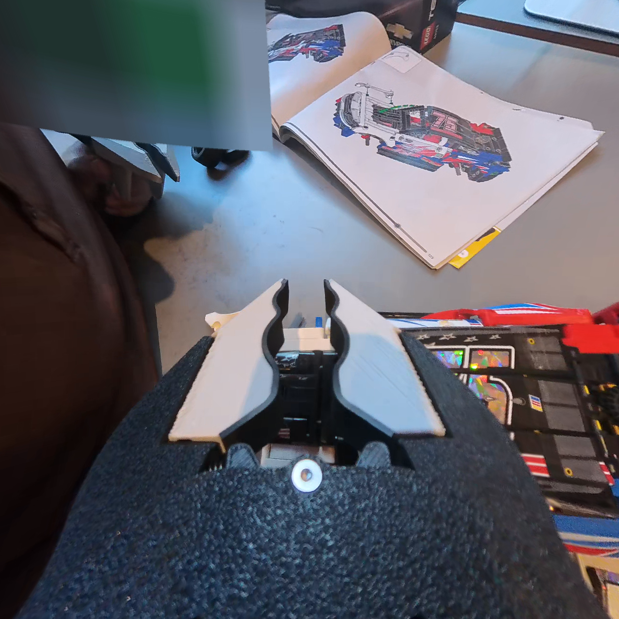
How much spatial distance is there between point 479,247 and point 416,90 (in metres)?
0.213

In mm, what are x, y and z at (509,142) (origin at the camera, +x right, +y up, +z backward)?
(198, 165, -257)

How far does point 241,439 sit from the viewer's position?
0.065 metres

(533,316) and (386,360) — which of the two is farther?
(533,316)

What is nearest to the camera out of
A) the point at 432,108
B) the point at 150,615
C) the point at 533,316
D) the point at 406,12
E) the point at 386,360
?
the point at 150,615

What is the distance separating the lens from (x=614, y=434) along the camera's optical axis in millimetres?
122

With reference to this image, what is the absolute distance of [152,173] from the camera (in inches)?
8.62

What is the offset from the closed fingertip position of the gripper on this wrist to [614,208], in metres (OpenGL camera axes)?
(0.251, 0.069, -0.060)

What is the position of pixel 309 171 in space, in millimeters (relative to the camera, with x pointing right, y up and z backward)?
(1, 161, -302)

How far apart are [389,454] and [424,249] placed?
0.205m

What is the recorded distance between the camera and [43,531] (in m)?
0.183

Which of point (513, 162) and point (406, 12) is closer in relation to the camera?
point (513, 162)

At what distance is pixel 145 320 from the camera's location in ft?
0.871

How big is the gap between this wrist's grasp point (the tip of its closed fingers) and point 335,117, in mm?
247

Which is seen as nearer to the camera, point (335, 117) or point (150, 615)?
point (150, 615)

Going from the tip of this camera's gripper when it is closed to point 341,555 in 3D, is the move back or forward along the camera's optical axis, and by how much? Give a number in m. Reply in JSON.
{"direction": "back", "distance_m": 0.111}

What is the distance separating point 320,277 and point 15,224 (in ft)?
0.786

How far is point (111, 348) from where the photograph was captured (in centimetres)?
21.8

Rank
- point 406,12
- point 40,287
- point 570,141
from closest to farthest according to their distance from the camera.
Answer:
point 40,287 → point 570,141 → point 406,12

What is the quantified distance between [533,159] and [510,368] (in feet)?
0.767

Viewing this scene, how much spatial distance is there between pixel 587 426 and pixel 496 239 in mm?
159

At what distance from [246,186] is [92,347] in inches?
9.09

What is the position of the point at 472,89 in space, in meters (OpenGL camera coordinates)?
(0.182, 0.246, -0.290)

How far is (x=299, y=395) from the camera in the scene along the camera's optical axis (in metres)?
0.159

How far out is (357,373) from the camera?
80 millimetres

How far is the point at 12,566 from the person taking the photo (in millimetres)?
174

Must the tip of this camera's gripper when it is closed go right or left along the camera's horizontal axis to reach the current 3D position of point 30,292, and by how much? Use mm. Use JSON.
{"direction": "left", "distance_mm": 195}
